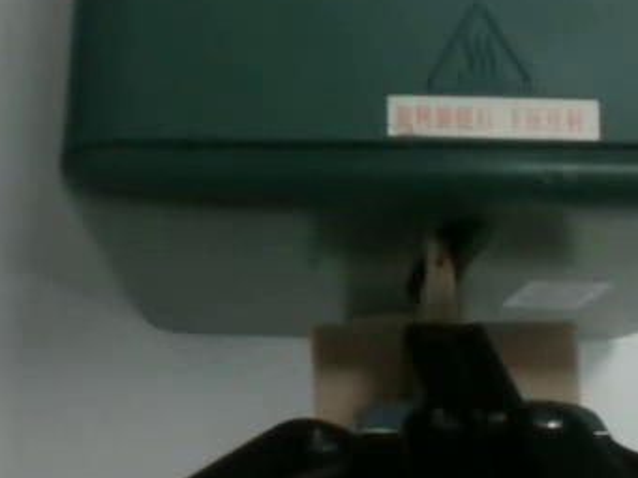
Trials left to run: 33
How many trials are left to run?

33 trials

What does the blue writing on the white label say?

The writing is red, not blue, and too blurry to read.

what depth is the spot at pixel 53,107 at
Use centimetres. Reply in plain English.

In this image, the depth of the spot at pixel 53,107 is roughly 34.3 cm.

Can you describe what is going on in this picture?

A dark green appliance with a paler lower part sits on a light surface, with a white label with red writing on it. A black gripper reaches in from the bottom of the view toward the side of the appliance. A flat tan or brown piece is visible behind the gripper.

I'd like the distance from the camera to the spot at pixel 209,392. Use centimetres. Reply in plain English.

Measured from the camera, the spot at pixel 209,392 is 32.3 cm away.

